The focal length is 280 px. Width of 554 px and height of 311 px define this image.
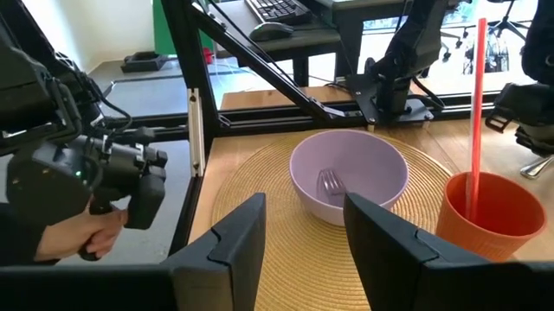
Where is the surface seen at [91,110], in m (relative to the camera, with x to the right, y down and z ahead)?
(-0.355, -0.085, 0.515)

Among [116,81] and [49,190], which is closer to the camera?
[49,190]

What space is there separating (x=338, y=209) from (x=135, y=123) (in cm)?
46.8

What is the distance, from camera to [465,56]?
263.6cm

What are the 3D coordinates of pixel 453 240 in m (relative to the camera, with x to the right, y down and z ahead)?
(0.164, 0.081, 0.266)

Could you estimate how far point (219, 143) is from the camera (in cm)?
53.4

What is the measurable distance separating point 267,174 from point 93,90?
34.7 cm

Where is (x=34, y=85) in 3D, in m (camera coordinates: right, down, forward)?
(-0.180, -0.051, 0.200)

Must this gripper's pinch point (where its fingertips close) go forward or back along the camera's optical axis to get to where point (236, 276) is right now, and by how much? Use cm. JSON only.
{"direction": "back", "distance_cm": 4.6}

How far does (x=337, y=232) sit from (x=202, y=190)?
0.713 feet

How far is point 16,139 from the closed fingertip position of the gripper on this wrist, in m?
0.219

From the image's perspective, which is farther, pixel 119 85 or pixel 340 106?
pixel 119 85

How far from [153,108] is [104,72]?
49.42 inches

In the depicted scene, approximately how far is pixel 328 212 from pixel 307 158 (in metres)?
0.099

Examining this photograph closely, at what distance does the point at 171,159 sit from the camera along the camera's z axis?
516 mm

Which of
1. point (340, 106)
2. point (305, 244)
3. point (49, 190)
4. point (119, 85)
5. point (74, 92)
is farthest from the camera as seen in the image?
point (119, 85)

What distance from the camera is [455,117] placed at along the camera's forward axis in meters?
0.547

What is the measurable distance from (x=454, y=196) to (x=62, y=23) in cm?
370.7

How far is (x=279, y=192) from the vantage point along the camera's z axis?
42.8 cm

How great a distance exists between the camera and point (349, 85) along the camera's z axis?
25.19 inches

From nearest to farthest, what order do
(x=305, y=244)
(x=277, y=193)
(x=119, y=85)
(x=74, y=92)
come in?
1. (x=305, y=244)
2. (x=277, y=193)
3. (x=74, y=92)
4. (x=119, y=85)

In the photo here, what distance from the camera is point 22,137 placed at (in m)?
0.197

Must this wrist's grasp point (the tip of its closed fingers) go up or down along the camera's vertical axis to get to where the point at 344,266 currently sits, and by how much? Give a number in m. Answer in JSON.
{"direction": "down", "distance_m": 0.112}

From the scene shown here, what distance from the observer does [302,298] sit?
0.994 ft

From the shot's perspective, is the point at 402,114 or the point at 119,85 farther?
the point at 119,85

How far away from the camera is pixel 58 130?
0.206 m

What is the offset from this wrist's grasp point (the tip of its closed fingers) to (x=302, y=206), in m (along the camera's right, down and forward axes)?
(0.018, 0.055, 0.293)
